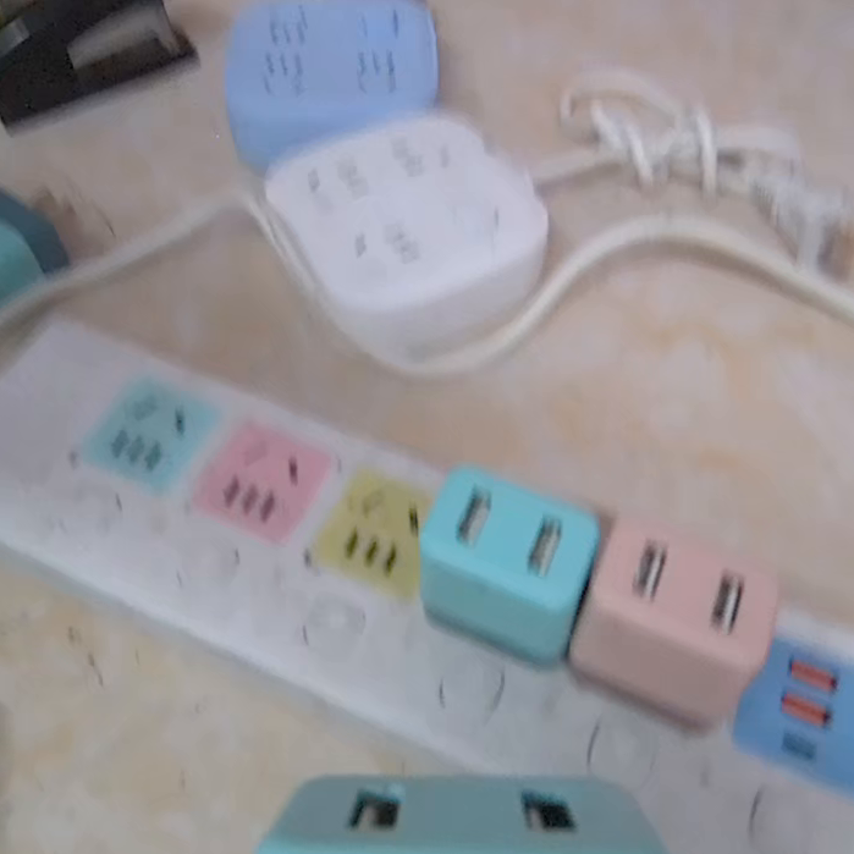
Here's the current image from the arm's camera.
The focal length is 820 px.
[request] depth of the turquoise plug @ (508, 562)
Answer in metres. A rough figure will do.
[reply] 0.19 m
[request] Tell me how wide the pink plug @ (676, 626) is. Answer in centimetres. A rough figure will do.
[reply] 4 cm
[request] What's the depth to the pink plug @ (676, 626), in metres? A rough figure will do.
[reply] 0.18 m
